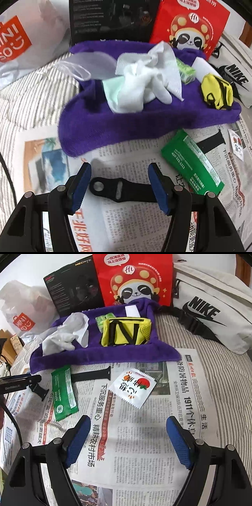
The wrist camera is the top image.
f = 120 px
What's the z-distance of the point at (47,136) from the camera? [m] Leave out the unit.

0.133

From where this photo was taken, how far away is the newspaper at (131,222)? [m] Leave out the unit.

0.099

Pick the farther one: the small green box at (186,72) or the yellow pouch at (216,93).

small green box

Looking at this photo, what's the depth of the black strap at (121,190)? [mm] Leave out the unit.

116

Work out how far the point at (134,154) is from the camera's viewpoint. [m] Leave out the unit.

0.139

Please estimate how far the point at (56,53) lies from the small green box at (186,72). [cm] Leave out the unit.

29.8

